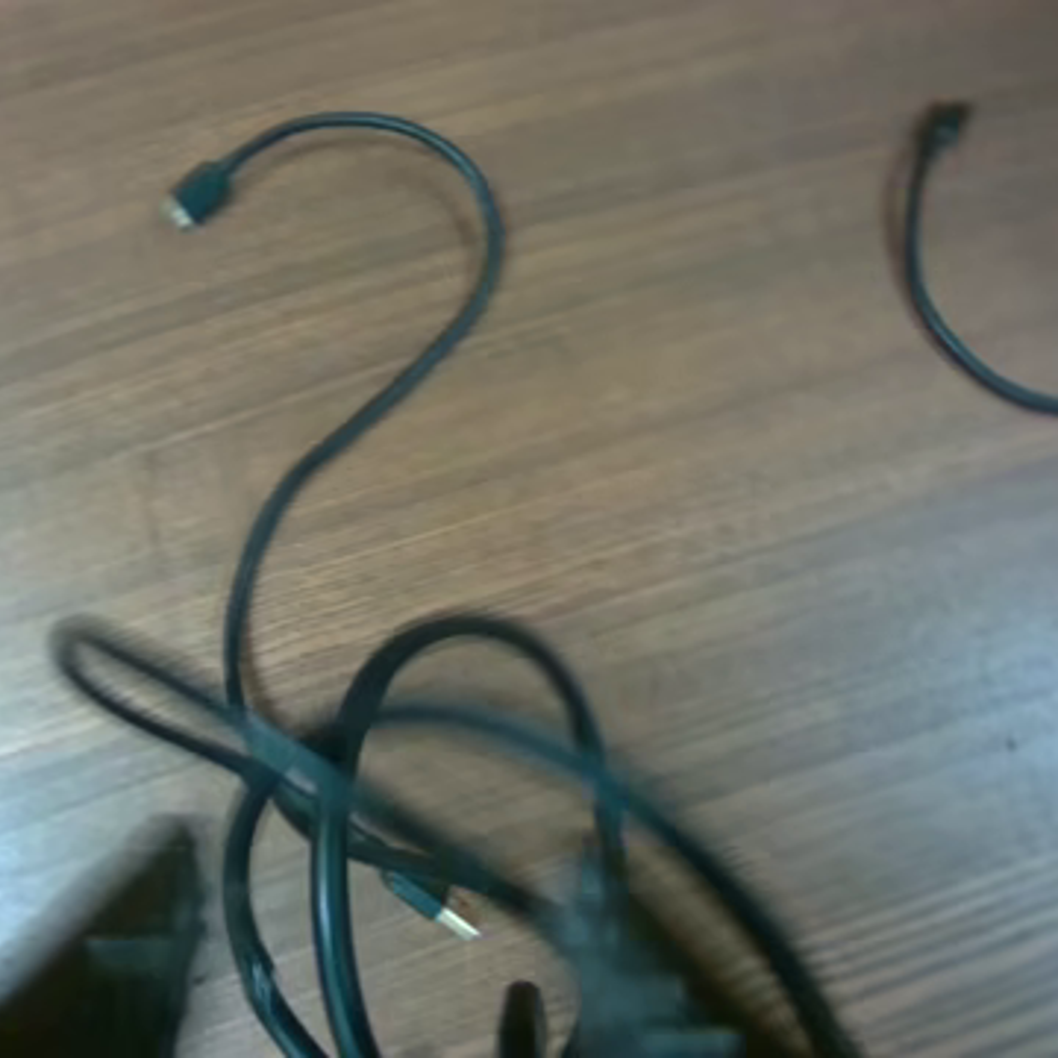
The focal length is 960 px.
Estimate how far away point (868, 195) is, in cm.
39.8
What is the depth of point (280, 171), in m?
0.400
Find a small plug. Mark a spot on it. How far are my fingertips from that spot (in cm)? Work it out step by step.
Where the fingertips would meet: at (386, 868), depth ≈ 9.5 cm
Small plug: at (201, 192), depth ≈ 39.1 cm
Ahead = object depth - fingertip depth = 39.1 - 9.5 = 29.6 cm
Right of the fingertips ≈ -7.9 cm
Down from the fingertips ≈ -17.3 cm
Straight-line distance = sqrt(ahead^2 + right^2 + down^2) = sqrt(29.6^2 + (-7.9)^2 + (-17.3)^2) = 35.2 cm
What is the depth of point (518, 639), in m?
0.334
